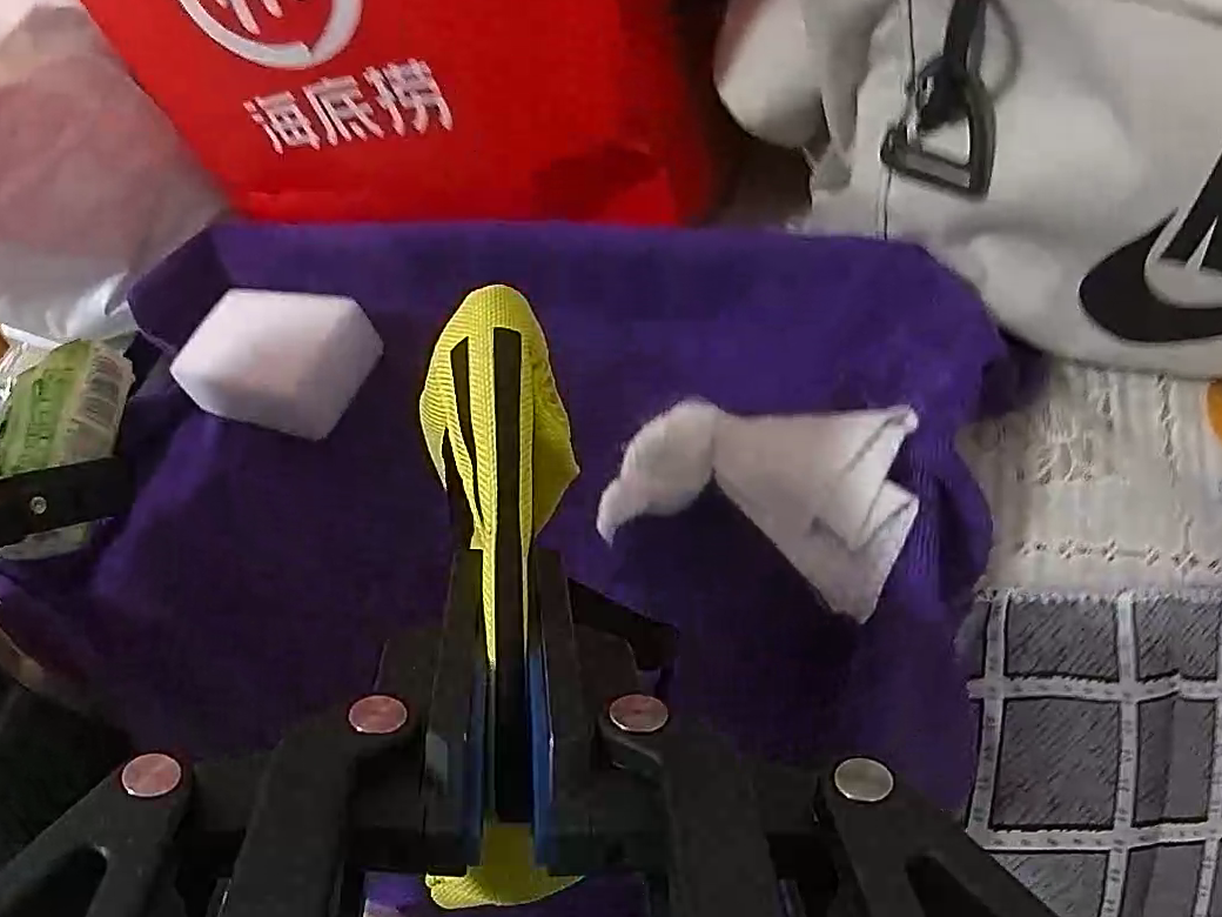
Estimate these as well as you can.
**Would the foam block @ <273, 357> make it through a 3 centimeters-wide passage?**
No

**Which is the closer of the two, the white cloth @ <808, 480> or the foam block @ <273, 357>?**
The white cloth

